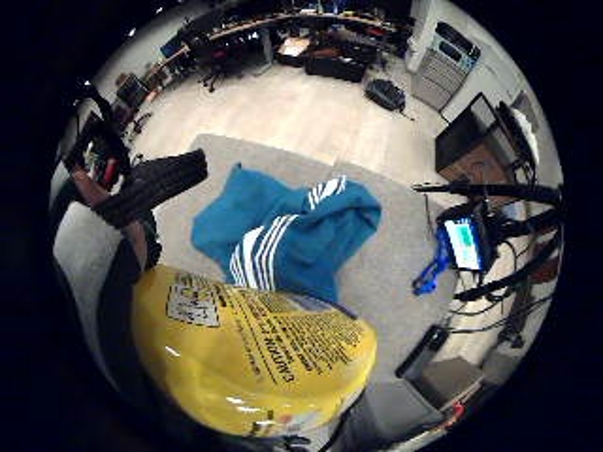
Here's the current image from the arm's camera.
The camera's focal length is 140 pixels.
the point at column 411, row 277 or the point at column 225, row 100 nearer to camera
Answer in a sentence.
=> Checking the point at column 411, row 277 against the point at column 225, row 100, the one with less depth is the point at column 411, row 277.
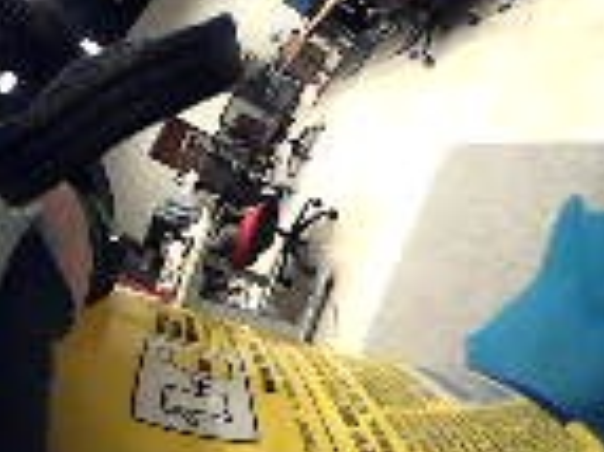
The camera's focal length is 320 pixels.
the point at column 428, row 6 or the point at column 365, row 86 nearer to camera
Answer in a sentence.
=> Checking the point at column 428, row 6 against the point at column 365, row 86, the one with less depth is the point at column 428, row 6.
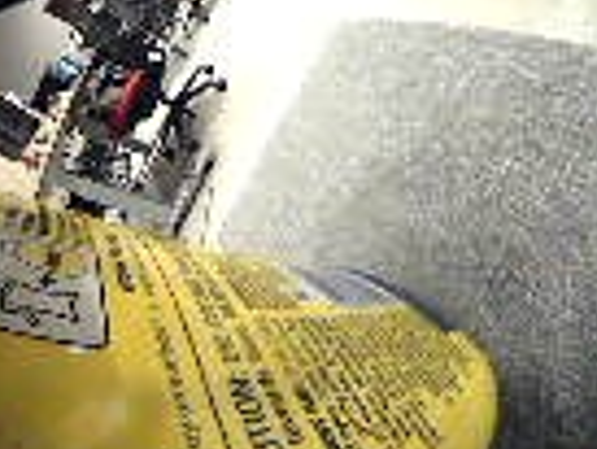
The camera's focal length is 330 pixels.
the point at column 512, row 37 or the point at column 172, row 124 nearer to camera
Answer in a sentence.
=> Checking the point at column 512, row 37 against the point at column 172, row 124, the one with less depth is the point at column 512, row 37.
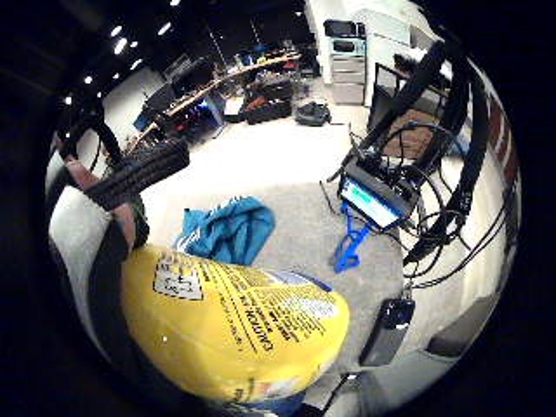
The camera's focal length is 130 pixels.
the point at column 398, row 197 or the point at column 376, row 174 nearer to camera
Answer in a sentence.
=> Checking the point at column 398, row 197 against the point at column 376, row 174, the one with less depth is the point at column 398, row 197.
